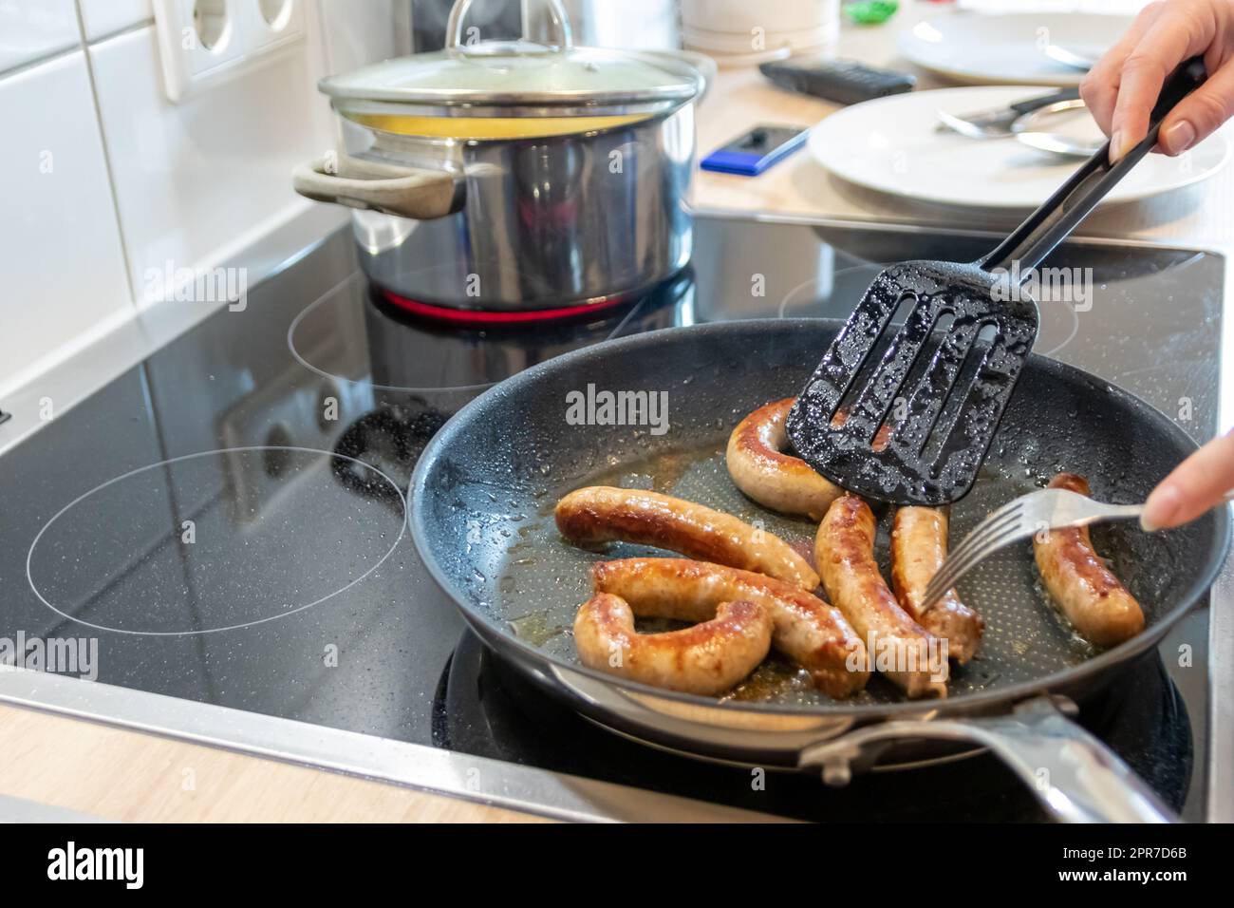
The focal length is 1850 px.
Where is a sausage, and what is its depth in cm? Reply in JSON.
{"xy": [778, 598], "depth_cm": 76.1}
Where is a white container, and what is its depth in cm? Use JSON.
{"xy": [754, 40], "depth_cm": 139.6}
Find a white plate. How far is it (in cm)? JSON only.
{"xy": [976, 163], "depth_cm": 114.0}
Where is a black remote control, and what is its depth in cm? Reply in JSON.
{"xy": [837, 79], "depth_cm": 129.0}
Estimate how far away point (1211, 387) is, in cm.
93.0
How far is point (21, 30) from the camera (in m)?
0.915
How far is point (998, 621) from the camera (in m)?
0.785
